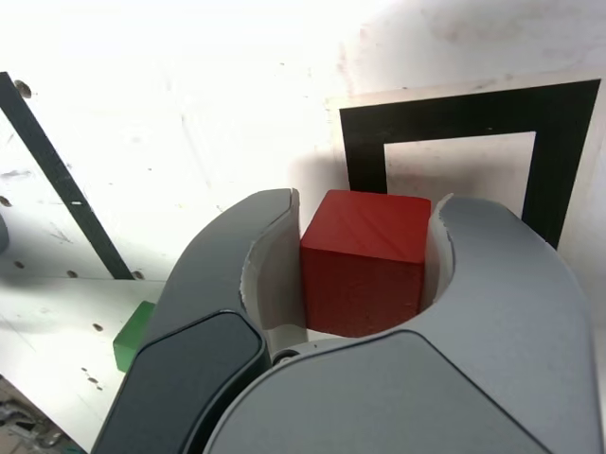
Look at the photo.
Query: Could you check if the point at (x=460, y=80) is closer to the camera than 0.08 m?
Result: No.
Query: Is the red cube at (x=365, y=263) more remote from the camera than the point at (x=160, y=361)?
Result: Yes.
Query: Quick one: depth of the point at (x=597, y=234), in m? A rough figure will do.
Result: About 0.17 m.
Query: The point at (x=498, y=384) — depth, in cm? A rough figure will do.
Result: About 5 cm.
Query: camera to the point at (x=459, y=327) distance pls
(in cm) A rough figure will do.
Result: About 6 cm.
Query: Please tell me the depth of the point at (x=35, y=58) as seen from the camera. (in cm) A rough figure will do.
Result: About 18 cm.
